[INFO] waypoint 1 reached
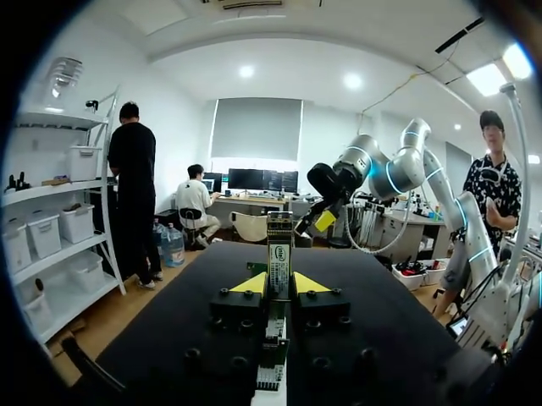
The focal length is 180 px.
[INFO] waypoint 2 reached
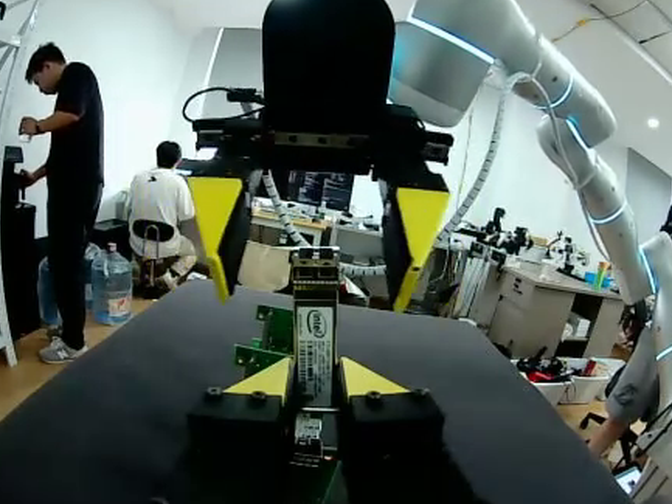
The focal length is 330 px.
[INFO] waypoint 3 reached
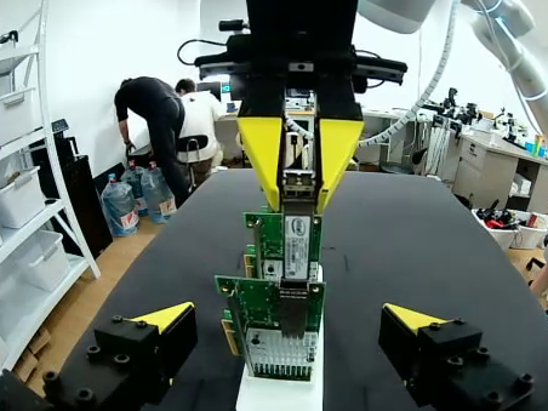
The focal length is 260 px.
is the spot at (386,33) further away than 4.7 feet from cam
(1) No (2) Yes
2
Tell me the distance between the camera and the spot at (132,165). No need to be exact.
7 feet
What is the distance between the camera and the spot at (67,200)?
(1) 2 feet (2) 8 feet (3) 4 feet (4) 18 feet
3
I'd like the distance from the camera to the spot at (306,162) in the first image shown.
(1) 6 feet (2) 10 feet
2
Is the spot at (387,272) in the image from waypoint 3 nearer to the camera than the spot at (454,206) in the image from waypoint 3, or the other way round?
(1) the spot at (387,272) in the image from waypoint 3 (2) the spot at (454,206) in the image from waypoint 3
1
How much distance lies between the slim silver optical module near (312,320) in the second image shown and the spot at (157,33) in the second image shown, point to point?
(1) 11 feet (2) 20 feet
1
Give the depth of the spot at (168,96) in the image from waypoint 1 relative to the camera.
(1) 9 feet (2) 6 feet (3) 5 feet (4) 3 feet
2
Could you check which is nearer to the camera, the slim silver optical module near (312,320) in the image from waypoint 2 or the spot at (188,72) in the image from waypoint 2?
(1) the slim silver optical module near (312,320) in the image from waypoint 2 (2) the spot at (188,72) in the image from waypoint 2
1
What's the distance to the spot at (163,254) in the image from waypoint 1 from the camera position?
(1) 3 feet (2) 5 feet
2
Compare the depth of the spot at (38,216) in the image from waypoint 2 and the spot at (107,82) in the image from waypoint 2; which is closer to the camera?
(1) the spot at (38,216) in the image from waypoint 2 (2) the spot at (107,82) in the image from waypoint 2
1
